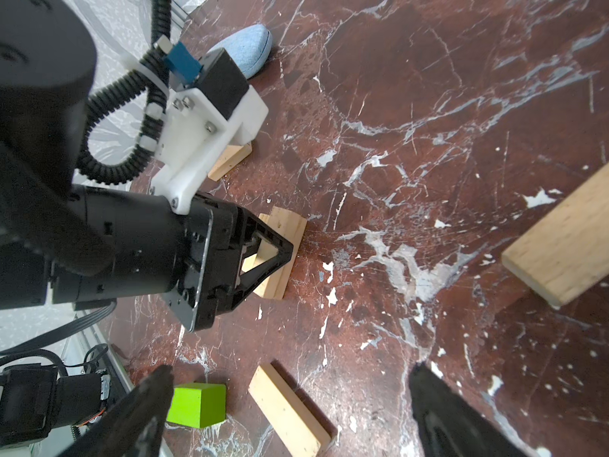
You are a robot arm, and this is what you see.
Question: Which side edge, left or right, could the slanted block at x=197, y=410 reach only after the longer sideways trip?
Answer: Right.

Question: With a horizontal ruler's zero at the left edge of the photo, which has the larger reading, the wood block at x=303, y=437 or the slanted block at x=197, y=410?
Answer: The wood block.

